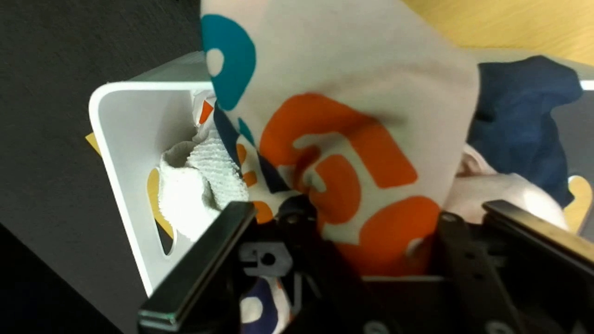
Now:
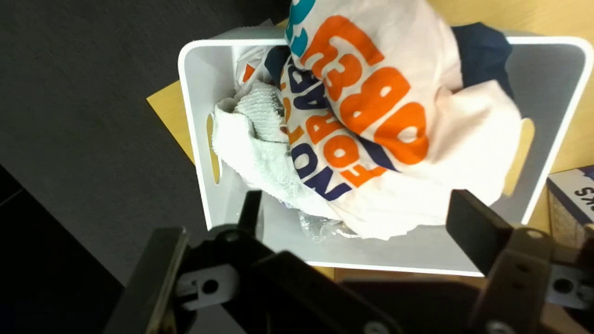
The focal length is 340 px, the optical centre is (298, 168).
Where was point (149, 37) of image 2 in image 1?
[120, 50]
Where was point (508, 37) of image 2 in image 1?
[582, 81]
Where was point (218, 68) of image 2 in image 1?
[162, 108]
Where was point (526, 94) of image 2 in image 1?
[577, 145]
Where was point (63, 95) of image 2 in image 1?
[26, 113]
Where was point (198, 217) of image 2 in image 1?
hidden
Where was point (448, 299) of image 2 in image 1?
on the gripper
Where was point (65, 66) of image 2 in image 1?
[28, 81]
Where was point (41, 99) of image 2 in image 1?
[2, 118]
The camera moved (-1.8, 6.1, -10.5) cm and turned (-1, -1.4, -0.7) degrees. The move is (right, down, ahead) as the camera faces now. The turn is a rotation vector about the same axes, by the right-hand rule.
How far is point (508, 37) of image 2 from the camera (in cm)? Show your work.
Same point in image 1: (582, 81)
Lens distortion: small
Without the rotation = (582, 81) rotated by (1, 1.4, 0.7) degrees = (599, 76)
Shift in x = 599 - 508 = 91 px
Pixels from centre = 599 - 298 = 301 px
Depth = (focal length * move right - pixels from centre * move ahead) / shift = (340 * (-1.8) - 301 * (-10.5)) / 91 = (-612 - (-3160.5)) / 91 = 2548.5 / 91 = 28.0 cm
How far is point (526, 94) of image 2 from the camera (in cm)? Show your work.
Same point in image 1: (577, 145)
Lens distortion: small
Without the rotation = (577, 145) rotated by (1, 1.4, 0.7) degrees = (592, 142)
Shift in x = 592 - 526 = 66 px
Pixels from centre = 592 - 298 = 294 px
Depth = (focal length * move right - pixels from centre * move ahead) / shift = (340 * (-1.8) - 294 * (-10.5)) / 66 = (-612 - (-3087)) / 66 = 2475 / 66 = 37.5 cm
